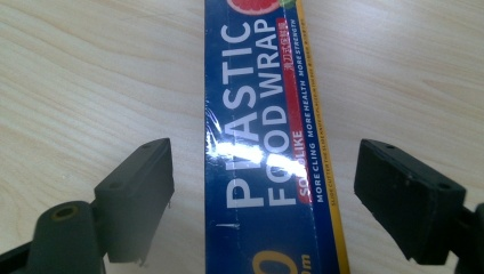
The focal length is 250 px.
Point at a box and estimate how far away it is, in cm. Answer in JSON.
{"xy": [274, 231], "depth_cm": 8.5}
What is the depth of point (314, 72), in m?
0.172
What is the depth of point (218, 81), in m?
0.106
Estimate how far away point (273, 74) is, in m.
0.105
